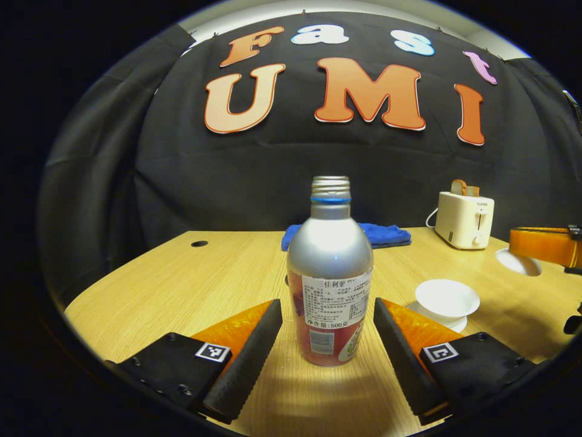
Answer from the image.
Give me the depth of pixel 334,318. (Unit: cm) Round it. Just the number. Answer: 12
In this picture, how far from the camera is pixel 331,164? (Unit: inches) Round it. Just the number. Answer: 21
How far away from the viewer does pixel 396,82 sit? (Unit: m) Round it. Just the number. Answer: 0.40
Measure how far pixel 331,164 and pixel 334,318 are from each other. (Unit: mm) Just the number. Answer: 508
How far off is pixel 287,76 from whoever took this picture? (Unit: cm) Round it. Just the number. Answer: 47
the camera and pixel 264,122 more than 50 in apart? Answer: no
